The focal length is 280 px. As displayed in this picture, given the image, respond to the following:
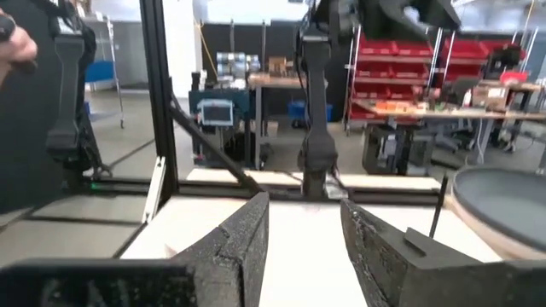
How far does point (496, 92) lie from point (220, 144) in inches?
108.89

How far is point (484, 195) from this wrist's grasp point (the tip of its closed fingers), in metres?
0.347

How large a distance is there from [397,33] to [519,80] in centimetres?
366.8

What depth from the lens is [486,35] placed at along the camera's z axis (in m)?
3.571

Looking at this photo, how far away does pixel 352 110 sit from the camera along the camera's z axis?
12.385 feet

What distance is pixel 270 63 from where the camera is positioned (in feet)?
10.358

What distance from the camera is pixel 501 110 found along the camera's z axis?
2.681 metres

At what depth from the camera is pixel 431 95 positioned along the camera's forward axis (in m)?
2.749

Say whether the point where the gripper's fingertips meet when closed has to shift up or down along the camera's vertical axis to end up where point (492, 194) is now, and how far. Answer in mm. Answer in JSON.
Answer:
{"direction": "down", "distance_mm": 33}

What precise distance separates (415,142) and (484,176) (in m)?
2.432

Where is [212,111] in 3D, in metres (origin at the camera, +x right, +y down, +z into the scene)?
(-0.552, -0.382, 2.461)

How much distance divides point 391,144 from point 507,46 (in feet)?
7.274

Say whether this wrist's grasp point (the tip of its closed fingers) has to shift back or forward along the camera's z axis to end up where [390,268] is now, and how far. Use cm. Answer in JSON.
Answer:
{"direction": "back", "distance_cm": 4.2}

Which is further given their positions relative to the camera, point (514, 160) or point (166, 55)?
point (514, 160)

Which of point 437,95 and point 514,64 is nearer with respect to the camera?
point 437,95

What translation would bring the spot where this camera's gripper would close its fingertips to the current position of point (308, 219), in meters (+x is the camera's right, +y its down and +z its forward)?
(0.060, 0.119, 0.474)

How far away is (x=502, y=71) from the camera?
3.341m

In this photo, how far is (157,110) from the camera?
594mm

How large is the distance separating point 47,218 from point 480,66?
187.49 inches

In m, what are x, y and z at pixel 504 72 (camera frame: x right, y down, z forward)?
(2.600, -0.922, 3.106)

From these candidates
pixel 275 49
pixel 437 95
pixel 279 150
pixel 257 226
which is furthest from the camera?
pixel 275 49

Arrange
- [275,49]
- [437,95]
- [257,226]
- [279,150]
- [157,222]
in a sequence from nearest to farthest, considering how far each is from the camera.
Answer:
[257,226] < [157,222] < [437,95] < [279,150] < [275,49]

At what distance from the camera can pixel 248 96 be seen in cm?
246.0

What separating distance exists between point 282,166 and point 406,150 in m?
1.190

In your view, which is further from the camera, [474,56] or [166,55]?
[474,56]

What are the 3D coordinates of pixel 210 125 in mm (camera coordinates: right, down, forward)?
(-603, -265, 2581)

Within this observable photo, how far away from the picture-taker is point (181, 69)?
388.0 centimetres
